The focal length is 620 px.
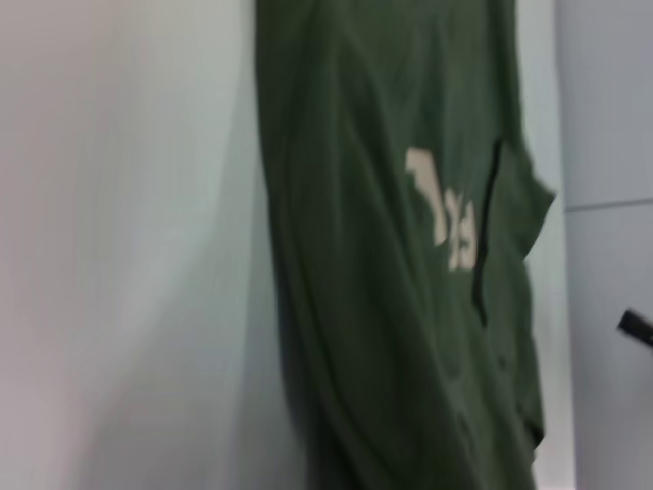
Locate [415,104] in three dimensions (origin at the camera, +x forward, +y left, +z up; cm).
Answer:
(32.8, -5.1, 7.6)

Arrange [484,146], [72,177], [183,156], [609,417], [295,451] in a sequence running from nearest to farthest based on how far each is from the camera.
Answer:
[72,177] < [183,156] < [295,451] < [484,146] < [609,417]

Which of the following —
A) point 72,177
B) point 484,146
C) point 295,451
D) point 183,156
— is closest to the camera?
point 72,177

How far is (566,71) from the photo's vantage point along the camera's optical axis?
2.963ft

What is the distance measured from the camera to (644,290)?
2.696ft

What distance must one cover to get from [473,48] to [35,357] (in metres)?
0.396

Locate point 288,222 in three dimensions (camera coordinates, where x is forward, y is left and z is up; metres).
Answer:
(0.207, 0.010, 0.009)

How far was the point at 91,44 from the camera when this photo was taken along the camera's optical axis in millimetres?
143

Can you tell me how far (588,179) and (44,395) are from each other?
869 millimetres

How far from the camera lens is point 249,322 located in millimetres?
191

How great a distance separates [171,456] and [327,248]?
0.084m

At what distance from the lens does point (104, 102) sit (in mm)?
146

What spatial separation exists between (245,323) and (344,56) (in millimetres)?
105

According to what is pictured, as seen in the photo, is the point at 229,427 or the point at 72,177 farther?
the point at 229,427

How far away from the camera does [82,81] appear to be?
14.0cm

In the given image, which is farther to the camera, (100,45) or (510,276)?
(510,276)

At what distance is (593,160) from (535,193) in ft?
1.306

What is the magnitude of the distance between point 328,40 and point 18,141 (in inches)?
4.75

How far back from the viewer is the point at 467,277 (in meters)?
0.399

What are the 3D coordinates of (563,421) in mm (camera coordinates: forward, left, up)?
(741, -288, -203)

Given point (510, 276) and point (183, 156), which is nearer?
point (183, 156)

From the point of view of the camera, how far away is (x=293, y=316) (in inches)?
8.41

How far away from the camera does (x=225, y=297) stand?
0.595ft
